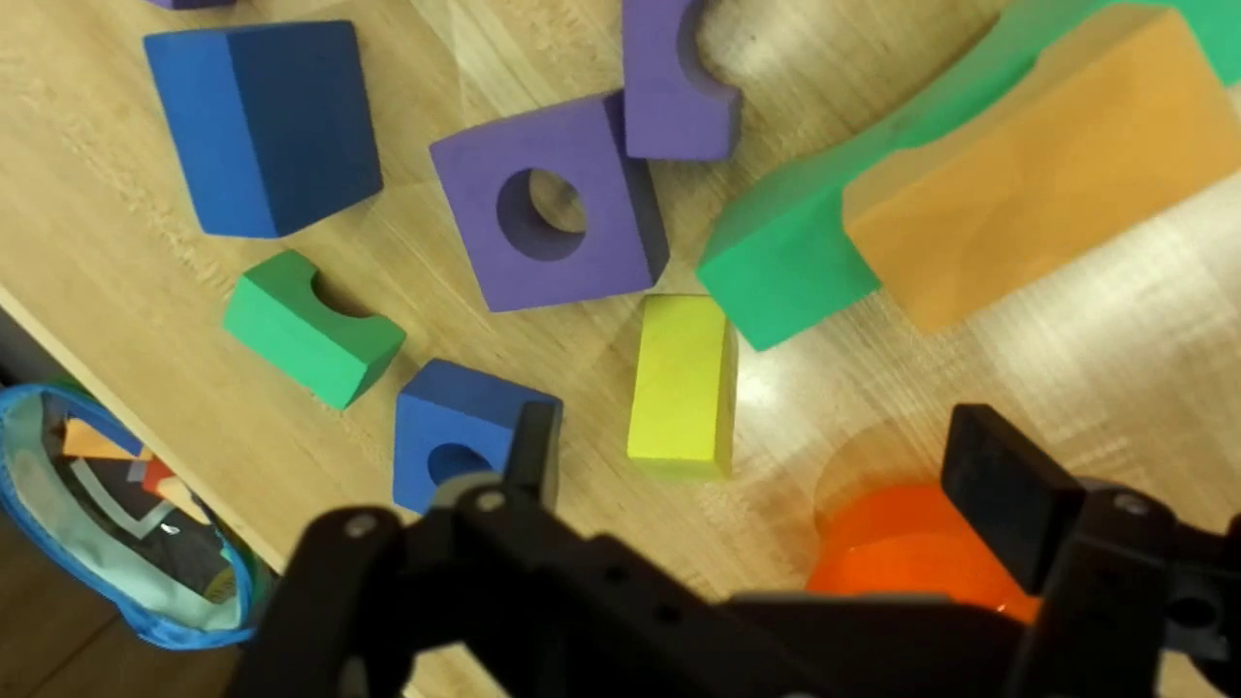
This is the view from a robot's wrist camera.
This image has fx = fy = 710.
Could you figure out which of the yellow triangle and the orange arch at 1047,174 is farther away?
1) the orange arch 2) the yellow triangle
2) the yellow triangle
Does the yellow triangle measure less than 7.7 cm from side to side?
1) No 2) Yes
2) Yes
how long is the thing, the yellow triangle
1) 15.8 cm 2) 4.4 cm 3) 8.3 cm
3) 8.3 cm
Find the depth of the smaller green arch at 316,329.
1) 34.6 cm 2) 16.7 cm 3) 8.1 cm
1) 34.6 cm
